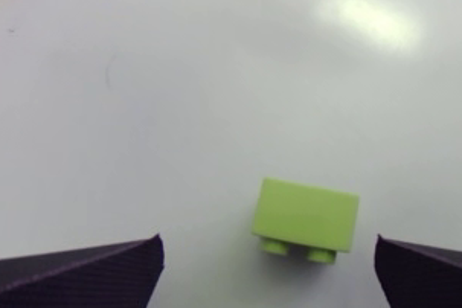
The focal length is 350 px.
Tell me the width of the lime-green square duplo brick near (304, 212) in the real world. 0.018 metres
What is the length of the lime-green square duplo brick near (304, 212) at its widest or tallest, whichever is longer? 0.031 metres
